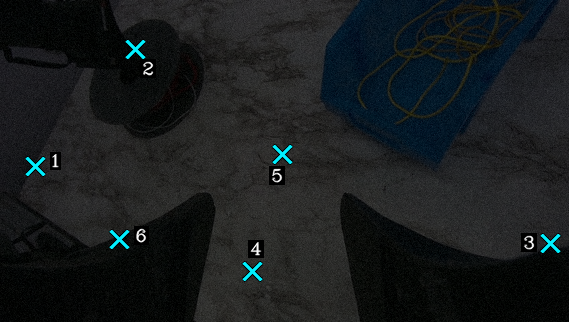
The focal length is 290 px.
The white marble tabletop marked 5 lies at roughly 0.411 m from the camera.
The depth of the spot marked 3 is 0.278 m.
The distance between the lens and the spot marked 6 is 0.089 m.
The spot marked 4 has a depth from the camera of 0.380 m.
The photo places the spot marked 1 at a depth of 0.625 m.
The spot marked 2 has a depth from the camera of 0.499 m.
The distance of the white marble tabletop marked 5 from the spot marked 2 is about 0.327 m.
